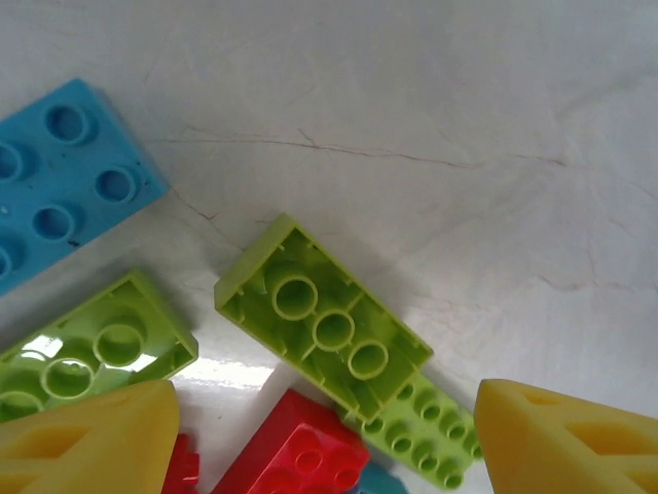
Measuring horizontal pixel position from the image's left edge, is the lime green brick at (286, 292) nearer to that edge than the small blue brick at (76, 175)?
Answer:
no
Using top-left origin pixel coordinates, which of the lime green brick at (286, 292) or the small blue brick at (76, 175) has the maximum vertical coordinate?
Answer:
the lime green brick
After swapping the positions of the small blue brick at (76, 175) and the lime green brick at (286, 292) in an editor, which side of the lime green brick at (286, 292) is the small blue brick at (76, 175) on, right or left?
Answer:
right
